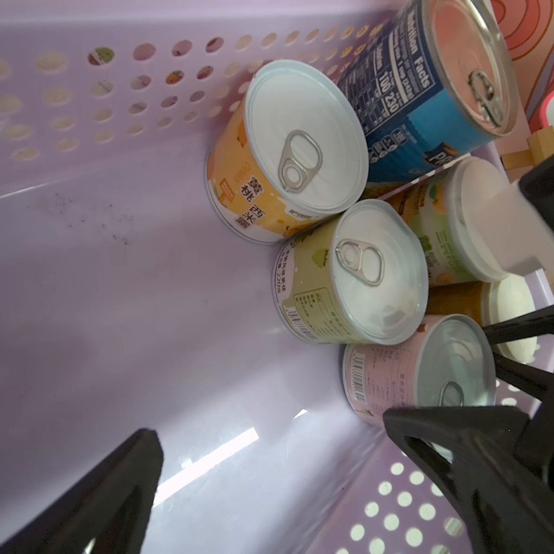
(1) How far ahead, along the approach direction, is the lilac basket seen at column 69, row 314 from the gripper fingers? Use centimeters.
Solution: About 5 cm, forward only.
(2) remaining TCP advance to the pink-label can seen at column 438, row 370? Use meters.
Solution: Estimated 0.07 m.
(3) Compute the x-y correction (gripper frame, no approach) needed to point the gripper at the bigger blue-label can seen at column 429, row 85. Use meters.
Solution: You'd move 0.06 m right and 0.10 m up.
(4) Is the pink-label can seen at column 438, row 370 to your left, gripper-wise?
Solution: no
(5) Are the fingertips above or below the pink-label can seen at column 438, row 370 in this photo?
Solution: In the photo, the fingertips are below the pink-label can seen at column 438, row 370.
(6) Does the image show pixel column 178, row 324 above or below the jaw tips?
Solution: Pixel column 178, row 324 appears above the jaw tips in the image.
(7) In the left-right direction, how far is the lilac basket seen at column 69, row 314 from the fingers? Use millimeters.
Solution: 107 mm left, roughly.
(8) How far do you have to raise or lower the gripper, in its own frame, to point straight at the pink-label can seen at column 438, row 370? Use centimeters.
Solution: The gripper should go 4 cm down.
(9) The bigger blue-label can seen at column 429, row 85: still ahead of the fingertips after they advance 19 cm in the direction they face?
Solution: no
